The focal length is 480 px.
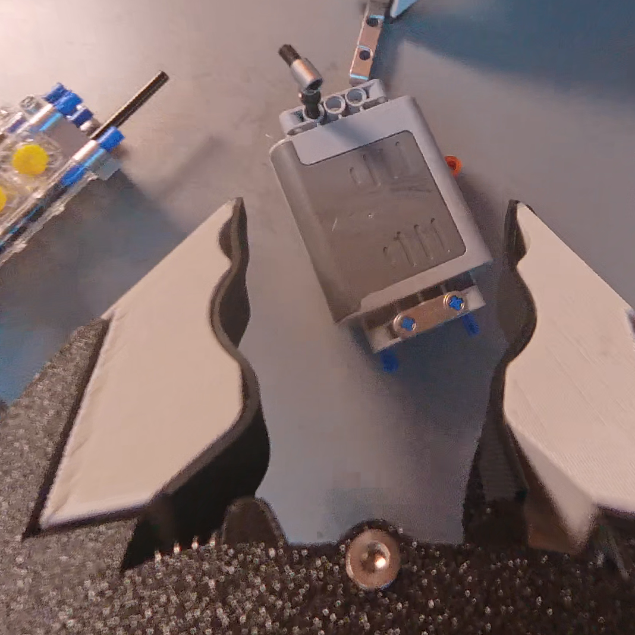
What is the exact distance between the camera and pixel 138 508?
68 mm

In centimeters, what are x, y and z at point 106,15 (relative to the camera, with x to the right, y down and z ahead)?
(-8.8, -12.9, 20.2)

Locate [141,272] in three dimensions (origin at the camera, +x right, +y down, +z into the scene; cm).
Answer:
(-6.4, -1.8, 18.9)

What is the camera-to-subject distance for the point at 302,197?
15.4 cm

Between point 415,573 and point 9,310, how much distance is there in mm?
186

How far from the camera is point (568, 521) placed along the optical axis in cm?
6.5

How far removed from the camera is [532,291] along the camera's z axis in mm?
93

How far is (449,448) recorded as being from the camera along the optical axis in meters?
0.17

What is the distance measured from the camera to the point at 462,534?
16.8cm

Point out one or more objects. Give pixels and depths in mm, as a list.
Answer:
- big grey plastic box (373, 219): 151 mm

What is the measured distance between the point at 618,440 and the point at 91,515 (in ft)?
0.23

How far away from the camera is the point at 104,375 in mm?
86

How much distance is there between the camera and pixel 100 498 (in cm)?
7.0
